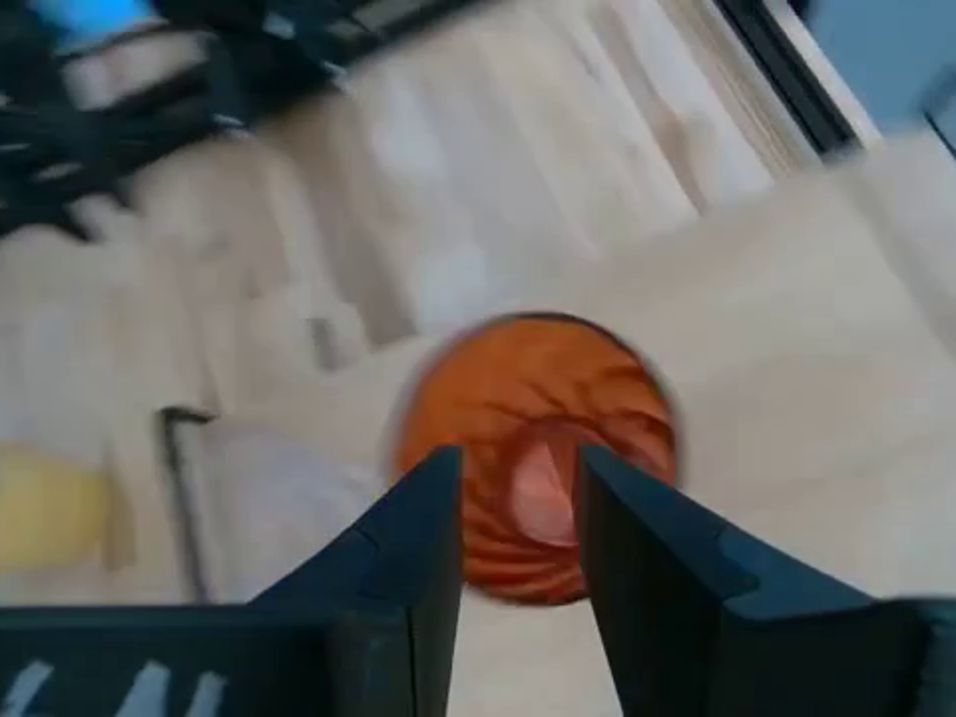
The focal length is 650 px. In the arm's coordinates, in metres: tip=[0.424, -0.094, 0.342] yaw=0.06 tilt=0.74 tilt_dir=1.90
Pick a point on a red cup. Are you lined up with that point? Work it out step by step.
Red cup: pixel (536, 449)
Where the gripper would land if lowered straight down: (607, 561)
Gap right in the picture ≈ -0.010 m
Gap up in the picture ≈ 0.022 m
Picture right, in the arm's axes = (cos(yaw), sin(yaw)) = (cos(0.06), sin(0.06)) = (0.998, 0.060)
Picture up, in the arm's axes = (-sin(yaw), cos(yaw)) = (-0.060, 0.998)
Move = gap right × picture right + gap up × picture up = -0.010 × (0.998, 0.060) + 0.022 × (-0.060, 0.998) = (-0.011, 0.021) m
New position = tip + move = (0.424, -0.094) + (-0.011, 0.021) = (0.413, -0.073) m
Distance to move = √((-0.011)² + 0.021²) = 0.024 m
Lined up (within 0.02 m)? 0.024 ≥ 0.02, so no
